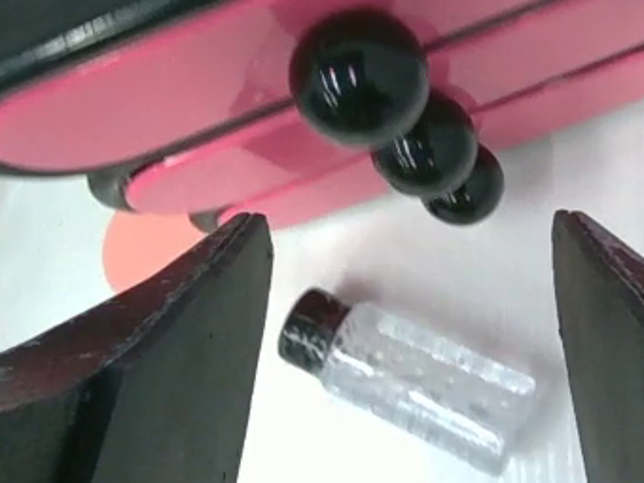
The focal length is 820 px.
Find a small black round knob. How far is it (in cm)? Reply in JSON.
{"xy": [360, 74], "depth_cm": 17.1}
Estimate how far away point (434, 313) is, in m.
0.314
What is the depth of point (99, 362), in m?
0.080
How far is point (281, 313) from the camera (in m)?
0.328
